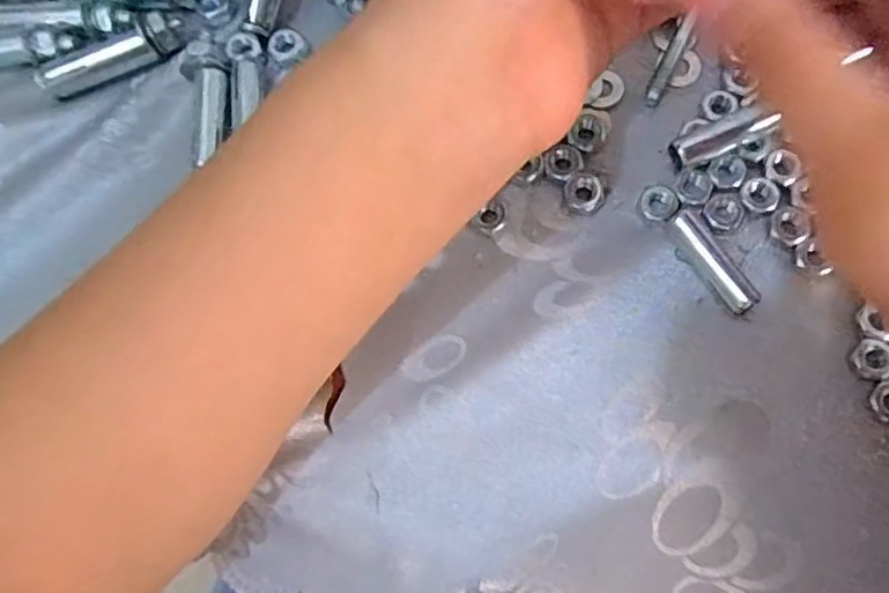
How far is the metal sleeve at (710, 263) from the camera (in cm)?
22.2
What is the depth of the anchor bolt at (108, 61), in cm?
24.3
